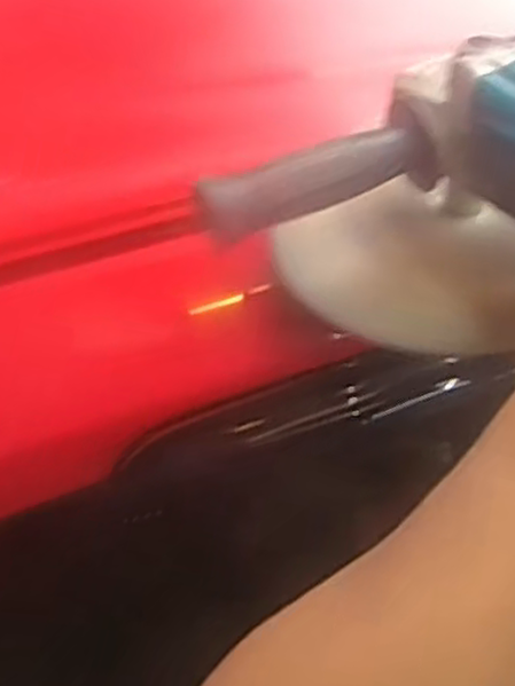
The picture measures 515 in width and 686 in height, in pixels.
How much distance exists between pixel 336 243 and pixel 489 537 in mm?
216

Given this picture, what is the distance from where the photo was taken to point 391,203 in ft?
1.65

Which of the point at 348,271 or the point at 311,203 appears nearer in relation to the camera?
the point at 311,203

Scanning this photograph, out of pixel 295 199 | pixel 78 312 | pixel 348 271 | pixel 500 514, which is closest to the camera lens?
pixel 500 514

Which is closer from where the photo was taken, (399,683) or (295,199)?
(399,683)

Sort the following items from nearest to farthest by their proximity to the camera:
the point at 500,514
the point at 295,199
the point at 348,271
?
1. the point at 500,514
2. the point at 295,199
3. the point at 348,271

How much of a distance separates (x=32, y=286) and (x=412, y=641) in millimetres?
388

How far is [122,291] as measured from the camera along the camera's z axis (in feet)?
1.99

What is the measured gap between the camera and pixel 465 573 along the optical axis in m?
0.31

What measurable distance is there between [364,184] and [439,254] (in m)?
0.09

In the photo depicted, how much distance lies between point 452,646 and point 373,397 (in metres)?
0.31

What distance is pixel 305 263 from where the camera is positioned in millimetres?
463

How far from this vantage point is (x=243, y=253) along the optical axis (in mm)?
612

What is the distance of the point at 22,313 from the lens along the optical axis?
1.962 ft

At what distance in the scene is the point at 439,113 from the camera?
38.8cm

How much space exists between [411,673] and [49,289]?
388mm

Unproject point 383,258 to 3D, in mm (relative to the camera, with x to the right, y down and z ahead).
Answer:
(72, -48, 463)

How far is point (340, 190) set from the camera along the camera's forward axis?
38.9 cm

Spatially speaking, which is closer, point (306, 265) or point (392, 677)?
point (392, 677)

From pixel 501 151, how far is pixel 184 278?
0.29 meters

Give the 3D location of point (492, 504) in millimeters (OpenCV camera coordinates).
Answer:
(87, 59, 305)

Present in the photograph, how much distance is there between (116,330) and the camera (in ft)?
2.00

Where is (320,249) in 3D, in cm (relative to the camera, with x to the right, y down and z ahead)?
(3.7, -5.4, 47.1)
